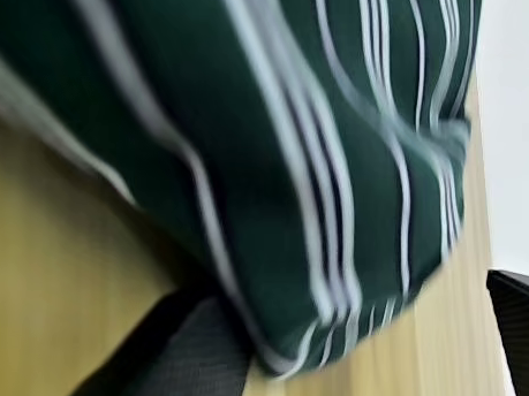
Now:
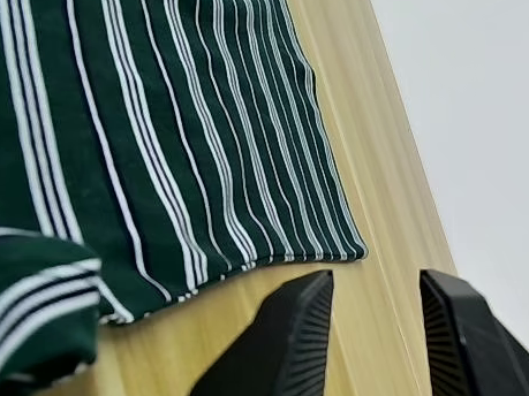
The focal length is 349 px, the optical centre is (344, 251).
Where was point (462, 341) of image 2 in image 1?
on the gripper
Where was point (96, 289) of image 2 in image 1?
moved
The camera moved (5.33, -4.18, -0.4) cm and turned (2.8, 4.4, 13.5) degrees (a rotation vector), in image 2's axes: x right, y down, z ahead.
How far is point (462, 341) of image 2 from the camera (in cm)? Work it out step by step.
Same point in image 1: it moves with the camera, so can't triangulate
Depth by eye: about 6.4 cm
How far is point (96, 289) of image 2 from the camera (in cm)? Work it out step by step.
Same point in image 1: it moved, so can't triangulate
Depth by eye: about 9.2 cm
